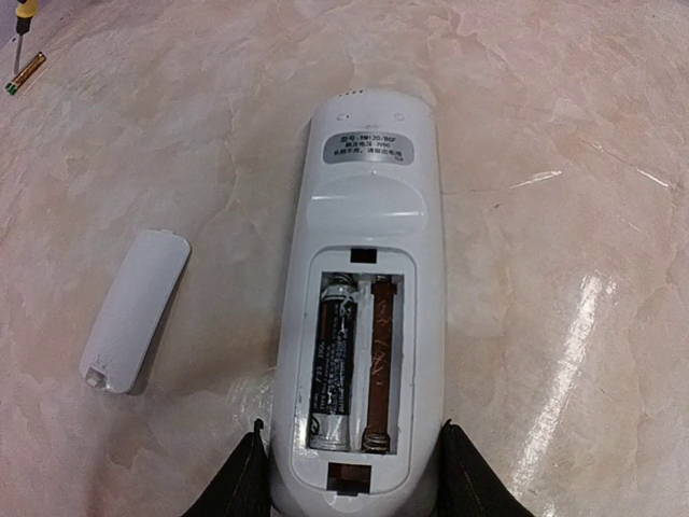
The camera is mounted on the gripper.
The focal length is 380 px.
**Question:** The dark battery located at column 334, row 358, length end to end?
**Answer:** About 4.5 cm

